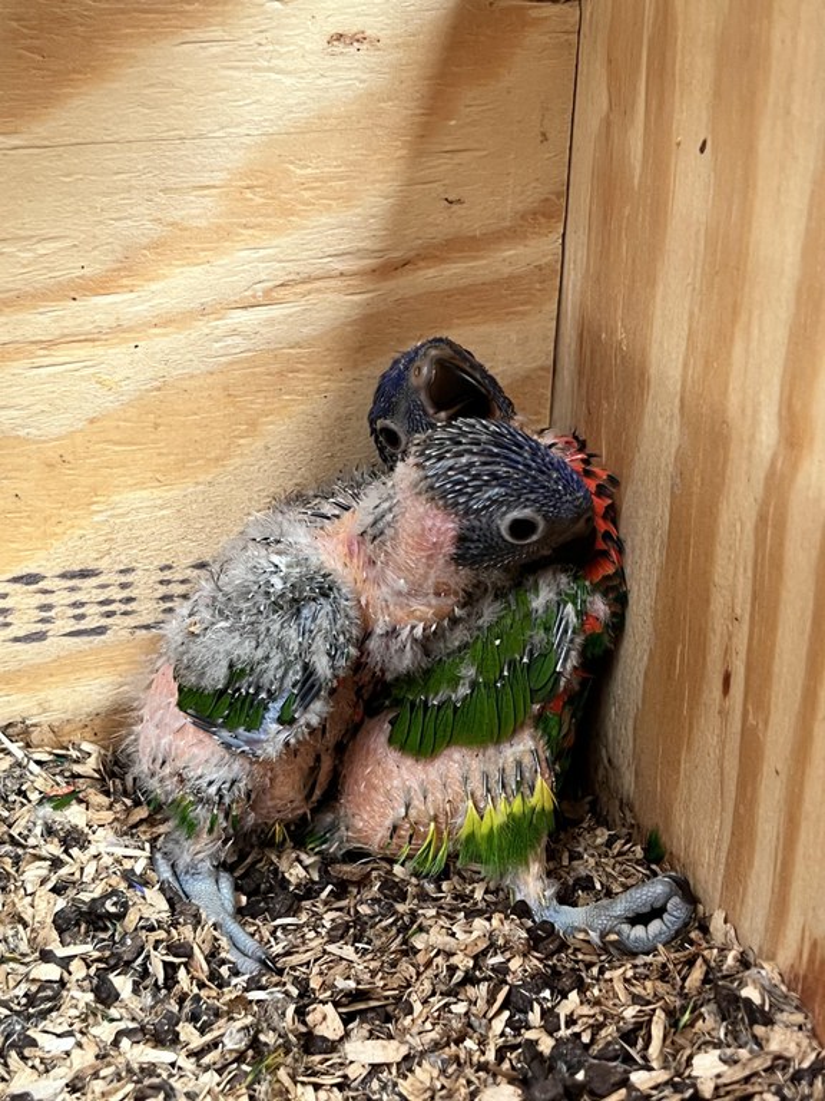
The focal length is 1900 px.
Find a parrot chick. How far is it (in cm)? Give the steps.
Location: (496, 708)
Edges: (461, 351), (534, 915)
Apparent size = sqrt((534 - 461)**2 + (915 - 351)**2) = 569 px
Real size ~ 13.5 cm
Distance from the camera = focal length * real size / apparent size = 1900 * 13.5 / 569 = 45.1 cm
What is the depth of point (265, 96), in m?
0.439
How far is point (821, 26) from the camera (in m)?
0.360
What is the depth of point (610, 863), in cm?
46.2
